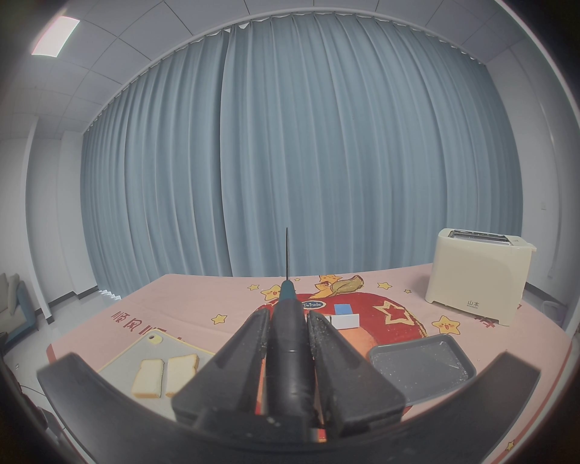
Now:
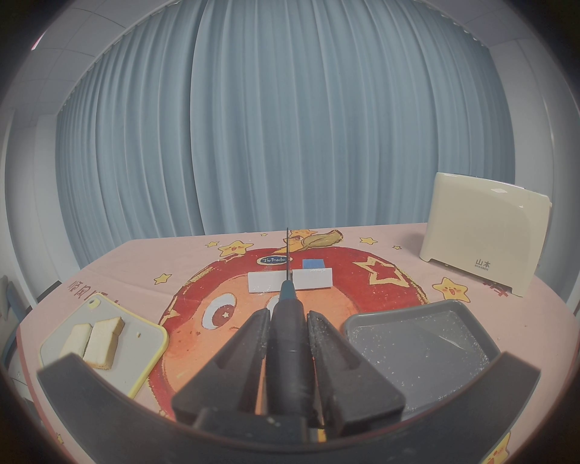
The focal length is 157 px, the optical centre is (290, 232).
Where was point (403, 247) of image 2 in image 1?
[412, 291]
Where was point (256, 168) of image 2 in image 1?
[280, 210]
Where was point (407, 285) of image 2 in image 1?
[413, 323]
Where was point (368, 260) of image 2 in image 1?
[384, 304]
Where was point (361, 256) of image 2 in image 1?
[379, 300]
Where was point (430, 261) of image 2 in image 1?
[433, 303]
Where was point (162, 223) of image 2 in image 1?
[188, 254]
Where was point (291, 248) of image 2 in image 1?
[323, 294]
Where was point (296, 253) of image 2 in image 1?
[328, 299]
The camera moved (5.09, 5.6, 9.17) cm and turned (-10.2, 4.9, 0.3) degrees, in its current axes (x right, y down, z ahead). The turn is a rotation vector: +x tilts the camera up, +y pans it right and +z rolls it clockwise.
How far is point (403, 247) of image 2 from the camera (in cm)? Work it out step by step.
Match in image 1: (412, 291)
Lens distortion: too large to triangulate
Depth ≈ 29.0 cm
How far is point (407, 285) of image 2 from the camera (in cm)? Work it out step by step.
Match in image 1: (413, 323)
Lens distortion: too large to triangulate
Depth ≈ 18.8 cm
